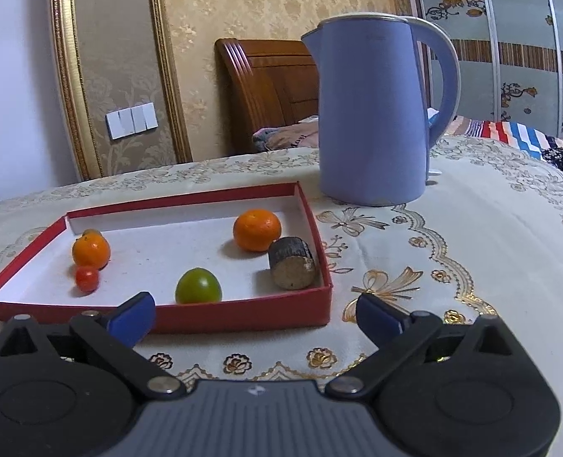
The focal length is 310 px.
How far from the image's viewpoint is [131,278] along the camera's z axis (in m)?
0.278

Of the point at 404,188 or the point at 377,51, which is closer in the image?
the point at 377,51

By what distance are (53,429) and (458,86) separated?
47.6 cm

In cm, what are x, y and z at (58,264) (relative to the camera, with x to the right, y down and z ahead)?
(-27.0, 4.6, 30.8)

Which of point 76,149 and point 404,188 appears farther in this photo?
point 76,149

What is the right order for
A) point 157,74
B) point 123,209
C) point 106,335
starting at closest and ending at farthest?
point 106,335
point 123,209
point 157,74

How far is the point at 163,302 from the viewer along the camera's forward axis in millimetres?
245

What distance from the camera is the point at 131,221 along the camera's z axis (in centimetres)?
37.2

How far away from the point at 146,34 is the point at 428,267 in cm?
112.2

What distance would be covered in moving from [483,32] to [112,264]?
381.6 cm

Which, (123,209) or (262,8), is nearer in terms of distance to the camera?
(123,209)

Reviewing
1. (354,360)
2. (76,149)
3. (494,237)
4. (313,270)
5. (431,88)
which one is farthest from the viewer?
(431,88)

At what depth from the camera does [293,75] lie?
1.367m

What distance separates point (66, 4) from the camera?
61.2 centimetres

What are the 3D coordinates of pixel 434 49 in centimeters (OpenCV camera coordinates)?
(21.3, -23.7, 33.4)

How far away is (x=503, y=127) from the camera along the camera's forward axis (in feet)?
5.467

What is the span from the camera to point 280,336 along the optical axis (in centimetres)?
20.8

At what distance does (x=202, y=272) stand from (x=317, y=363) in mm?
105

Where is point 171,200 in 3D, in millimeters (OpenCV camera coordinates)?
(-135, -35, 367)

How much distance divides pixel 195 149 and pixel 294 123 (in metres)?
0.469

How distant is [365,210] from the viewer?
0.363 meters

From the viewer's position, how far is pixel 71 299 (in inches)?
9.84

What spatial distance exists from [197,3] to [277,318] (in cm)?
131.7
